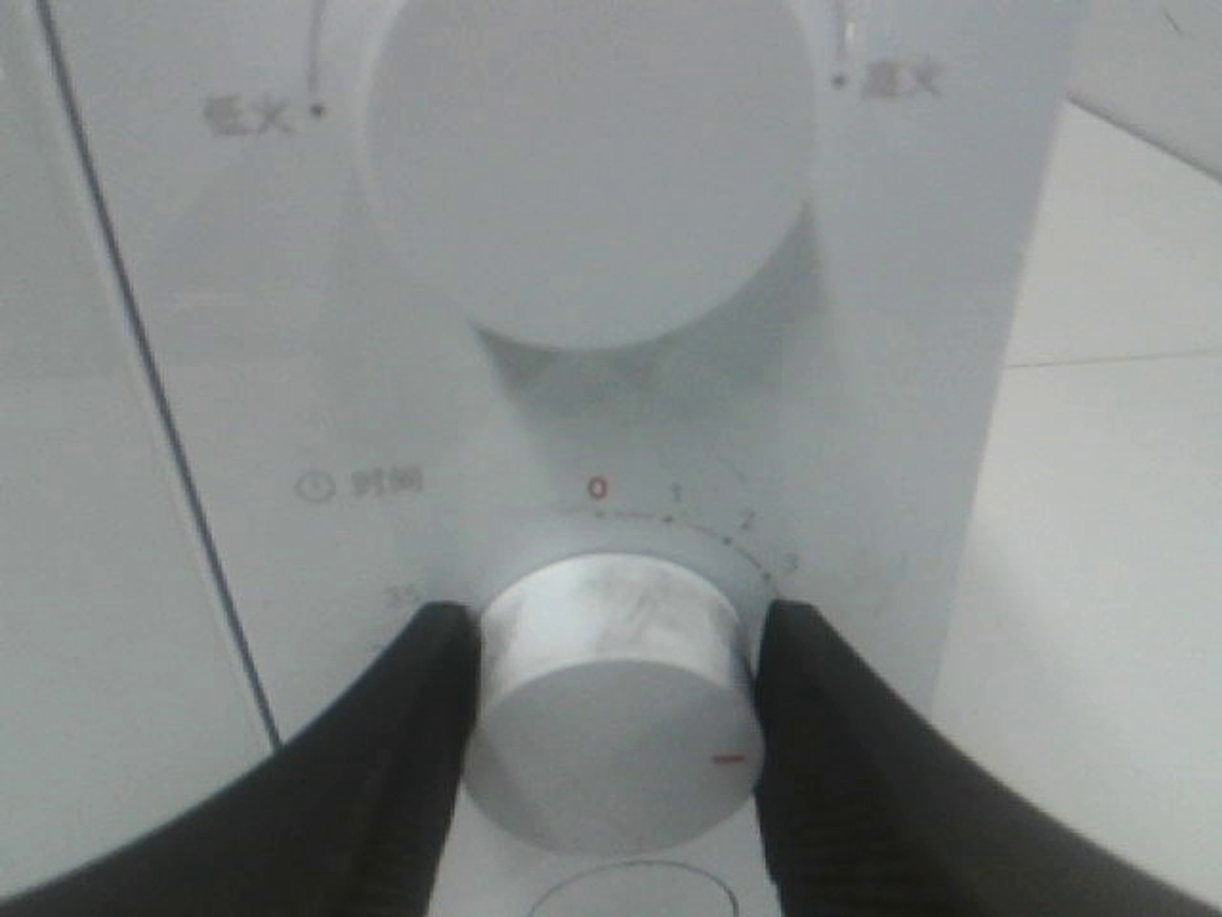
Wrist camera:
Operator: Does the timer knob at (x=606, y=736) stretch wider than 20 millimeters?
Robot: yes
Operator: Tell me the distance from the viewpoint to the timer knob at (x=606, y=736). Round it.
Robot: 11 centimeters
